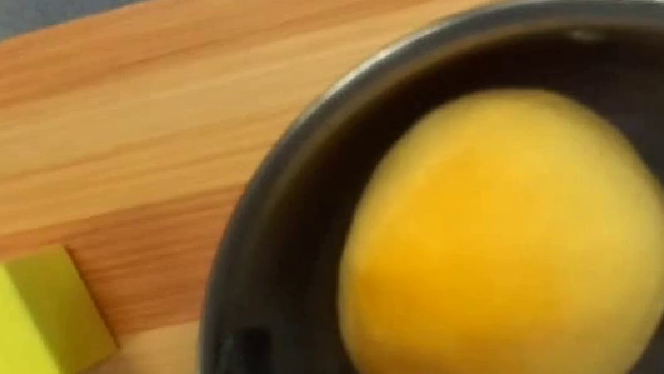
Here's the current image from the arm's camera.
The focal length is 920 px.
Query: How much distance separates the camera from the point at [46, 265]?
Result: The point at [46, 265] sits about 0.216 m away.
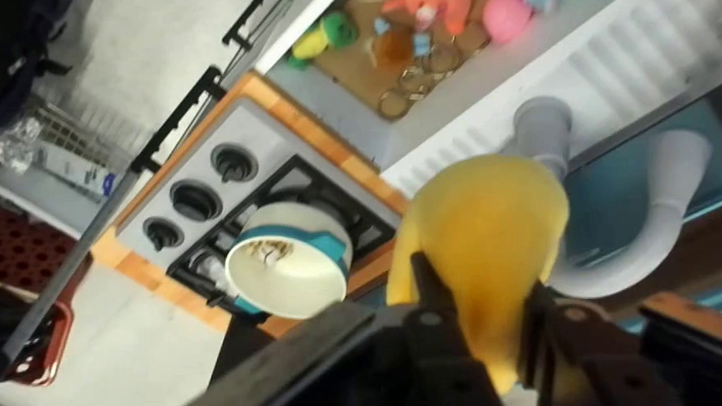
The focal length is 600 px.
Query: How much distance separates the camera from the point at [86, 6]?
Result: The point at [86, 6] sits about 1.187 m away.
